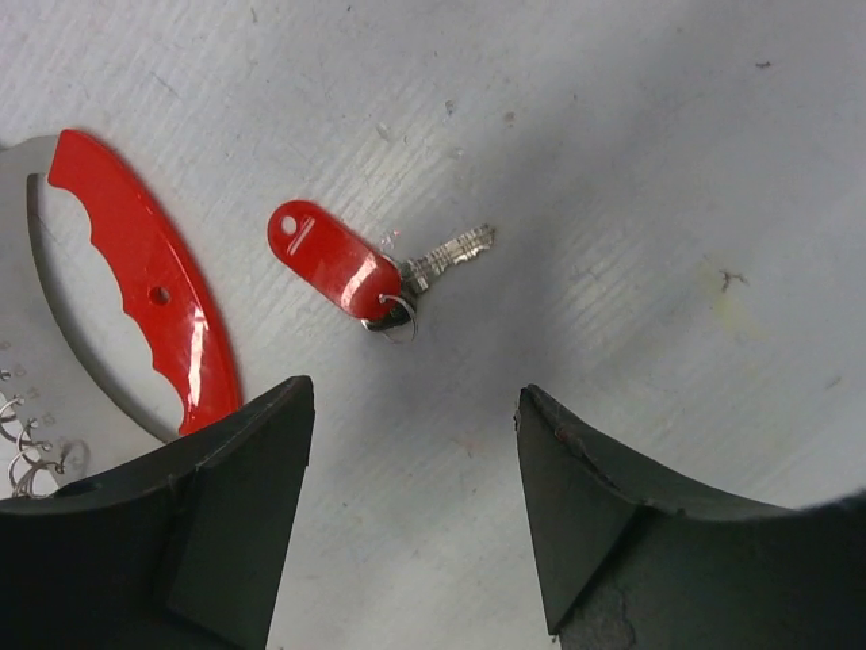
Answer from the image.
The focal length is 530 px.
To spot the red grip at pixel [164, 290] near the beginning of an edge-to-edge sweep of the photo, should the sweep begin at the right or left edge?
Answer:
left
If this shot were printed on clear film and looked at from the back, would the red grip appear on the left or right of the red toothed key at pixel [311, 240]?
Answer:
right
